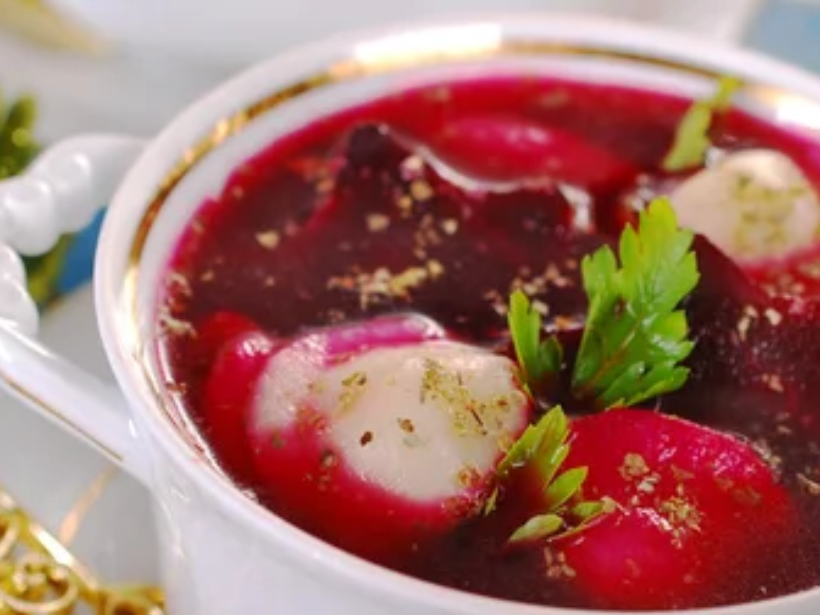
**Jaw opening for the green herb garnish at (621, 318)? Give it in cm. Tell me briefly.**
Roughly 2.4 cm.

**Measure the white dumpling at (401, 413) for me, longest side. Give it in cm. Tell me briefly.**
That's around 3.3 cm.

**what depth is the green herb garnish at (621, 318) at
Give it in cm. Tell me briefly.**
It's roughly 31.8 cm from the lens.

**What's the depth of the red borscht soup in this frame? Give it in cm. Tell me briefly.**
Maybe 32.8 cm.

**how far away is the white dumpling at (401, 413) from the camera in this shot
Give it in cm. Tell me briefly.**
That's 30.4 cm.

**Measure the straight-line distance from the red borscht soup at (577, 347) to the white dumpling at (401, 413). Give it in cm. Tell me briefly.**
~3.3 cm

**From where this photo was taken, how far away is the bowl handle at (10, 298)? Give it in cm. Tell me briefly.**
Around 31.1 cm.

